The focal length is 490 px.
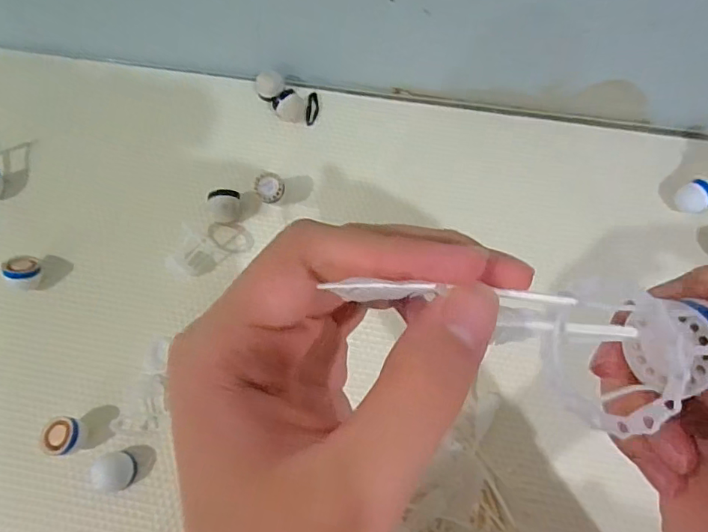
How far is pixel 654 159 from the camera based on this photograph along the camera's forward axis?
46.1cm

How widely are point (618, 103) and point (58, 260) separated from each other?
0.519m

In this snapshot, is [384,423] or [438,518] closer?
[384,423]

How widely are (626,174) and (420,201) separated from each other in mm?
191

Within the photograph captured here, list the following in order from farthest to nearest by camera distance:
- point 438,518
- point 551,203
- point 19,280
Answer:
point 551,203 → point 19,280 → point 438,518

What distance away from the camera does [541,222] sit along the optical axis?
17.77 inches

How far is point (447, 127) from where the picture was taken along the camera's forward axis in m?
0.483

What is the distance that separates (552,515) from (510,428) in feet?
0.210

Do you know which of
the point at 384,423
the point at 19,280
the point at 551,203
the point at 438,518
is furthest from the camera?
the point at 551,203

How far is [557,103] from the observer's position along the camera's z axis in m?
0.470

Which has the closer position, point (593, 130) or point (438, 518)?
point (438, 518)

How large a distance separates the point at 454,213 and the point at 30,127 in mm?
410

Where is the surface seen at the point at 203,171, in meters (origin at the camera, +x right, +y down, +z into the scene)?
(-0.138, -0.086, 0.454)

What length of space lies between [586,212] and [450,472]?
0.852 ft

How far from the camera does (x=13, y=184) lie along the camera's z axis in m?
0.452

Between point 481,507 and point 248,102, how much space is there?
40.5 centimetres

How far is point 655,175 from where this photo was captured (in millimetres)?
452

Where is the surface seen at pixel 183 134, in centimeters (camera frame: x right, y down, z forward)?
(-16.1, -12.4, 46.6)

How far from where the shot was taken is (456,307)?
125 mm

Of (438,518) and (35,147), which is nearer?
(438,518)

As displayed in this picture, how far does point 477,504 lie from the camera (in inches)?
13.84

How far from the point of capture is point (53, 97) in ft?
1.518

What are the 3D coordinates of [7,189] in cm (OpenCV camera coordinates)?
(-31.5, -6.9, 44.9)
